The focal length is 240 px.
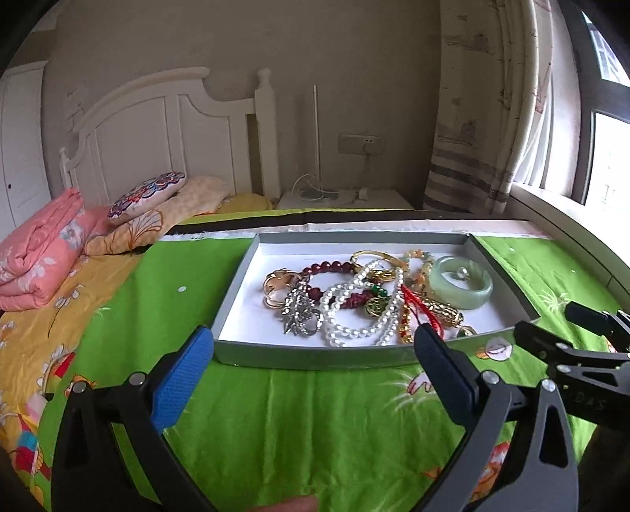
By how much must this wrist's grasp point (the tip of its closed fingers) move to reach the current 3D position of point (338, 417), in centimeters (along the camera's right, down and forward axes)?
(1.6, 7.2, 0.7)

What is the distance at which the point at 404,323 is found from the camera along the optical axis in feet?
0.651

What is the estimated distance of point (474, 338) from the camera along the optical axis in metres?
0.151

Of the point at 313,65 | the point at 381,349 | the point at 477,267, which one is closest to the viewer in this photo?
the point at 381,349

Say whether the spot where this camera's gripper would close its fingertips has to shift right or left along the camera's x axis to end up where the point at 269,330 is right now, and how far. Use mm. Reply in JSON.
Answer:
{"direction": "left", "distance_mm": 39}

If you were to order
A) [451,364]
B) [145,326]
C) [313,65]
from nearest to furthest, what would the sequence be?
[451,364] < [145,326] < [313,65]

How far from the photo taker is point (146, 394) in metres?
0.056

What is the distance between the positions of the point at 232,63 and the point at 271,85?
0.223 meters

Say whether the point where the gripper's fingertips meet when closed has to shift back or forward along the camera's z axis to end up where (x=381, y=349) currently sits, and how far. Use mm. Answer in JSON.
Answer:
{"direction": "forward", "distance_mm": 22}

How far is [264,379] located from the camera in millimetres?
164

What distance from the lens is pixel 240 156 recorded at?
0.960m

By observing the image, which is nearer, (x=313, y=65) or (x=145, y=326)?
(x=145, y=326)

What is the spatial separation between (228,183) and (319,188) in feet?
1.360

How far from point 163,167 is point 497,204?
135.8 cm

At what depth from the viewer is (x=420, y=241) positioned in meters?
0.299

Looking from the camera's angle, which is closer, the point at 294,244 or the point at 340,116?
the point at 294,244

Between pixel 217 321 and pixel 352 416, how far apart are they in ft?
0.402

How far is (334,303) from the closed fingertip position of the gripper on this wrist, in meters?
0.083

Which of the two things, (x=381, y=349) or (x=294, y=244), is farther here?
(x=294, y=244)

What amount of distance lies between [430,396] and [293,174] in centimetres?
101.1

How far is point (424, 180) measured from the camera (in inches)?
40.12

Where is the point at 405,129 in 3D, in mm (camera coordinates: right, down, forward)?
(402, -570, 903)

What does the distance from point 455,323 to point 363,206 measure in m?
0.706

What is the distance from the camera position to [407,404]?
14.1 centimetres

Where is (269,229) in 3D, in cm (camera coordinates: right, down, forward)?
(-7.1, -4.6, 38.0)

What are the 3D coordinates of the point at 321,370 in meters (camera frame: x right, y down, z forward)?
(0.005, 0.083, 0.168)

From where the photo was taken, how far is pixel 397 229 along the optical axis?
0.376 meters
